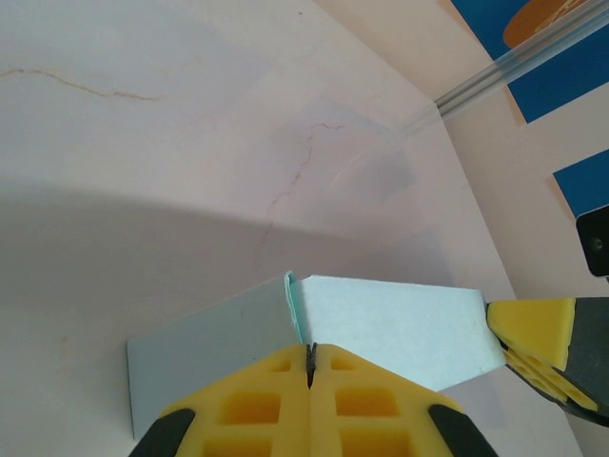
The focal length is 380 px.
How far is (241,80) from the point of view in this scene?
30.4 cm

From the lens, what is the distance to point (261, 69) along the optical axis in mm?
332

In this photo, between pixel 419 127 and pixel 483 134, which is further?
pixel 483 134

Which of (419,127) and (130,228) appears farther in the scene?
(419,127)

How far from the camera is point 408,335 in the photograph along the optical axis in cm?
13.8

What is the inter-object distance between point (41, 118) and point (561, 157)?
0.791m

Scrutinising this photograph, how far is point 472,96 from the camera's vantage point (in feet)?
2.593

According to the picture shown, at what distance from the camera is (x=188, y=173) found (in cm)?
22.5

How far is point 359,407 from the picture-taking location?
7.2cm

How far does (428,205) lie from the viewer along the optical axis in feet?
1.655

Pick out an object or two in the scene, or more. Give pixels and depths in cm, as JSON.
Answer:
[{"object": "paper box", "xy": [390, 324], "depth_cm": 13.2}]

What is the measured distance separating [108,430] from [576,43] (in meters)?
0.900

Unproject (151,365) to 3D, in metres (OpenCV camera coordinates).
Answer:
(-0.060, 0.054, 0.145)

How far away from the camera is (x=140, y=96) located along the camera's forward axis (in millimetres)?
222

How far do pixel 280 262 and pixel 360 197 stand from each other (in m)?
0.150

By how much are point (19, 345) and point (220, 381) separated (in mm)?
107

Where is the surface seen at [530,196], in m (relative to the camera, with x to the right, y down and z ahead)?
(0.432, -0.060, 0.711)

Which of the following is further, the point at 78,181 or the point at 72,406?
the point at 78,181
